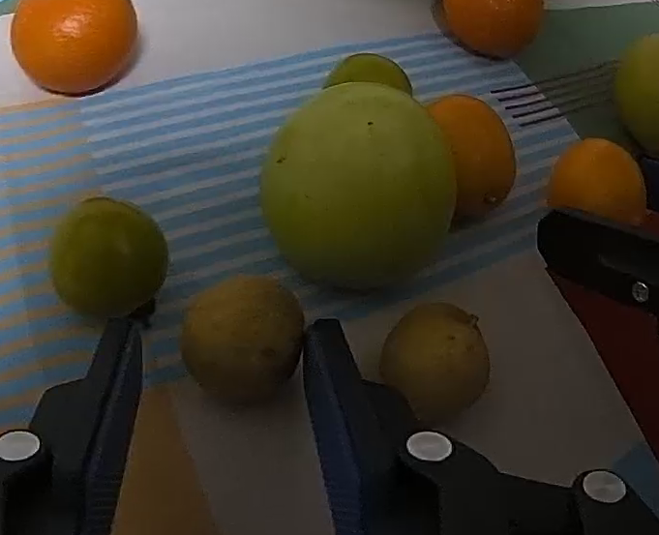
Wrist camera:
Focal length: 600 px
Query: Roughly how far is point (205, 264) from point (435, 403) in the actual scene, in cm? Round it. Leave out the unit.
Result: 7
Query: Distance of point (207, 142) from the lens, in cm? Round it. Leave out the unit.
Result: 17
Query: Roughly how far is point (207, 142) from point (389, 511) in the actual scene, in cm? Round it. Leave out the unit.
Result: 13
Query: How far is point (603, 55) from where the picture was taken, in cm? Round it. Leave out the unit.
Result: 24
